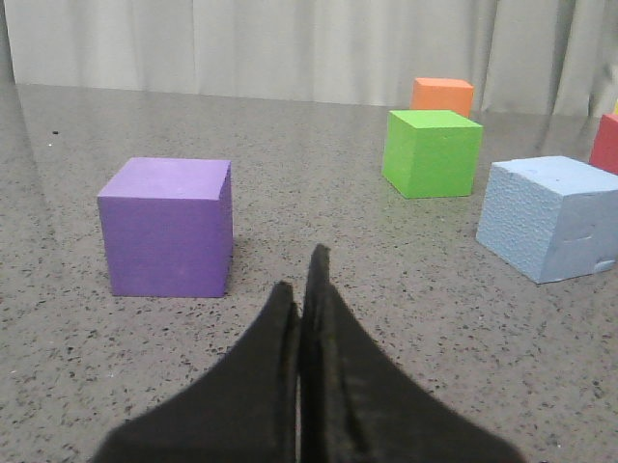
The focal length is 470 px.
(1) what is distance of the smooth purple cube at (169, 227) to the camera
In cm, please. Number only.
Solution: 24
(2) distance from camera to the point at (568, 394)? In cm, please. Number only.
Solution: 21
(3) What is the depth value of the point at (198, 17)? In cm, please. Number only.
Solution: 70
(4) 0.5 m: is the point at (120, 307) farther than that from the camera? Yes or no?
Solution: No.
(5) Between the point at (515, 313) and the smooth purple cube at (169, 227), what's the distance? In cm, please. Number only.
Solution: 19
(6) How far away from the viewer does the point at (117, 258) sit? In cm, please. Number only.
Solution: 25
